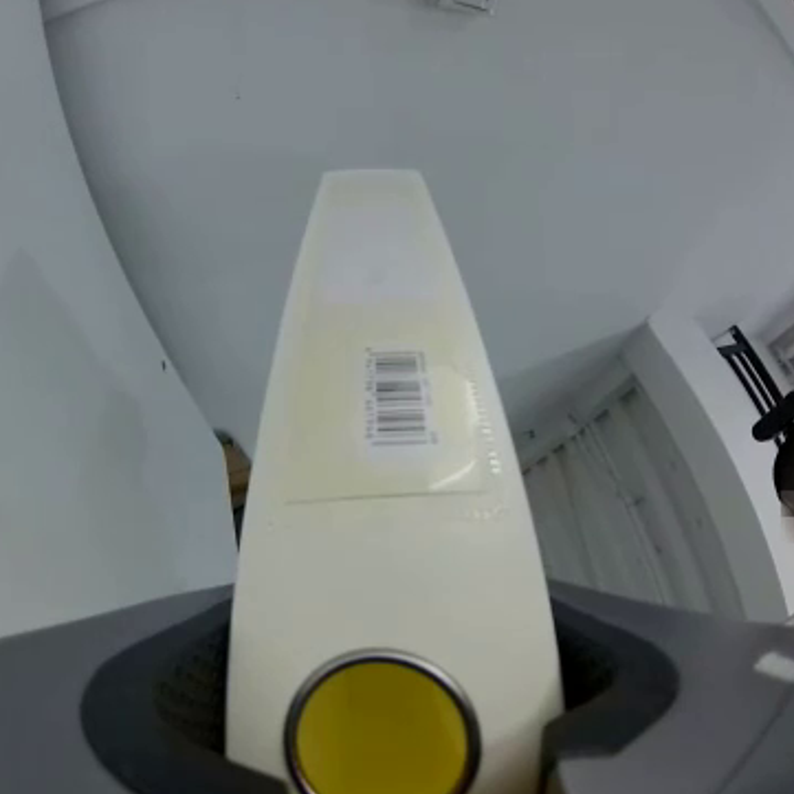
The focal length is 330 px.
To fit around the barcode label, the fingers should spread 0.02 m.
